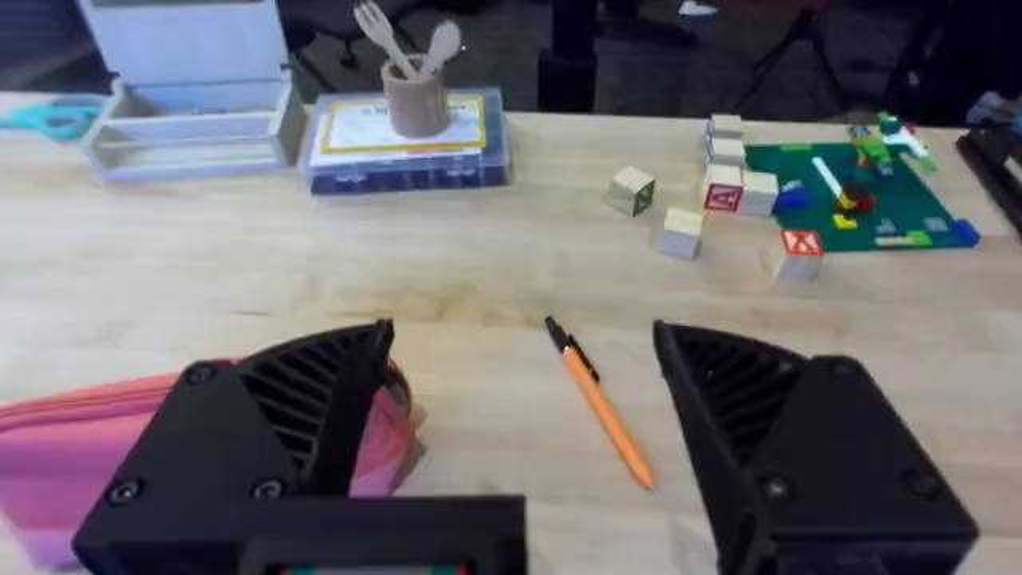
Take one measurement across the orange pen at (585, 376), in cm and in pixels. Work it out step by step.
Actual size ≈ 14.4 cm
Edges: (549, 317), (652, 486)
Size in the image = sqrt((652 - 549)^2 + (486 - 317)^2) = 198 px
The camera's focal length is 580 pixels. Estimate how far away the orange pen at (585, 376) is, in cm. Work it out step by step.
Depth = focal length * actual size / size in the image = 580 * 14.4 / 198 = 42.2 cm
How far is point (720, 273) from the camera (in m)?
0.493
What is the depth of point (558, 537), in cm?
34.9
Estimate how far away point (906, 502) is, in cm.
10.5
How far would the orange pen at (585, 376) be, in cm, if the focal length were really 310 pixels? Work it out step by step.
Depth = focal length * actual size / size in the image = 310 * 14.4 / 198 = 22.5 cm
